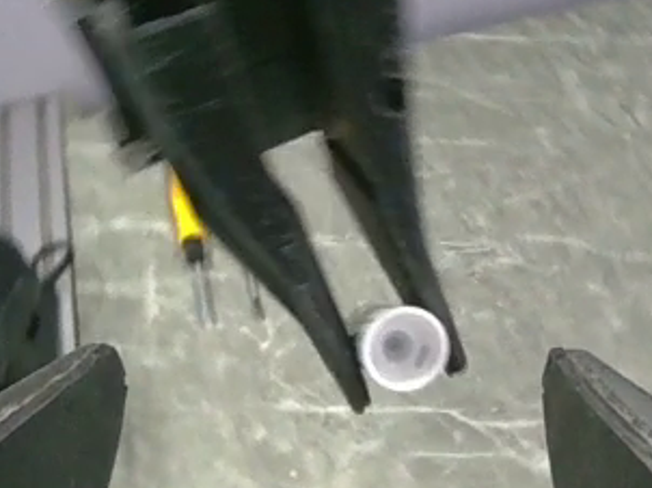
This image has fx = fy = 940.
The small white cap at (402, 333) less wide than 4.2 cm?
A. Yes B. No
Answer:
A.
